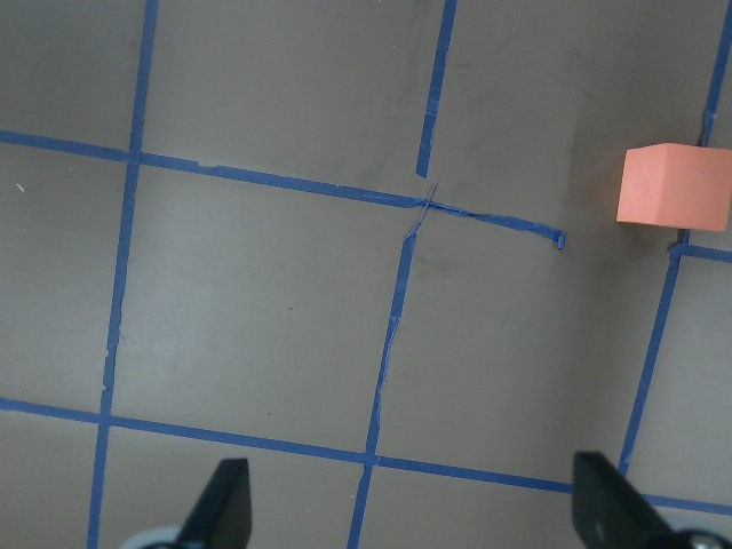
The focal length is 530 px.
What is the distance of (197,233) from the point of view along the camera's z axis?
0.46 metres

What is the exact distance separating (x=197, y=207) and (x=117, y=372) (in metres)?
0.17

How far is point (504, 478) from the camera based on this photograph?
0.50 meters

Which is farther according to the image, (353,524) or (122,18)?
(353,524)

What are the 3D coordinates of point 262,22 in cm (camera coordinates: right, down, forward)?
(-8.7, -21.0, 43.9)

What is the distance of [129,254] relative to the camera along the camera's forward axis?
0.46 m

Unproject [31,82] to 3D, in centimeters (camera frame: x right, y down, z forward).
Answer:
(-28.2, -16.2, 44.3)

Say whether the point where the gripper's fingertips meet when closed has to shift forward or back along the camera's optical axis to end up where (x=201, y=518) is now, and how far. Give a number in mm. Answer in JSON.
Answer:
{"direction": "back", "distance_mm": 46}

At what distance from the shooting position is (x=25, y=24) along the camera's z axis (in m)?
0.44

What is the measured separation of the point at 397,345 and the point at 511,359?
0.10 m

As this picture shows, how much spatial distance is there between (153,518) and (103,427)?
100 mm

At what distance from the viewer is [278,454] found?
0.49 metres

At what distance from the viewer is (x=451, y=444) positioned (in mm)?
494

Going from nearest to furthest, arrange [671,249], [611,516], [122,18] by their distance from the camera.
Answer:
[611,516] → [122,18] → [671,249]

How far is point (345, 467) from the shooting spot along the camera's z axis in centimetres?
49.6

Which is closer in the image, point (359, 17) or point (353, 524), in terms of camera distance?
point (359, 17)

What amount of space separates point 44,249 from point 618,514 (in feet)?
1.60

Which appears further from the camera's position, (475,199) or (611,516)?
(475,199)

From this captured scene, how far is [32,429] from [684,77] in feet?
2.16

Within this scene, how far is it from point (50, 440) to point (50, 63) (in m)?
0.33

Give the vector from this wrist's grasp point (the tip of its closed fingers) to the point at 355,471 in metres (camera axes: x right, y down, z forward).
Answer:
(-0.024, 0.125, 0.336)

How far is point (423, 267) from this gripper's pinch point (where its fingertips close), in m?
0.32

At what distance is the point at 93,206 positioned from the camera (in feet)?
1.50

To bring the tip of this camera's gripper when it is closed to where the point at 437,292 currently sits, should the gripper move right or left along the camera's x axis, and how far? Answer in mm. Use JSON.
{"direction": "right", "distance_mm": 50}

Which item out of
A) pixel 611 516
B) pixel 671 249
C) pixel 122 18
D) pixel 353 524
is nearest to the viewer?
pixel 611 516

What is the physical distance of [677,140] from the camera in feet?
1.50

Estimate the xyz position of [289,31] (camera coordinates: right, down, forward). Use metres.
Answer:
(-0.064, -0.203, 0.440)
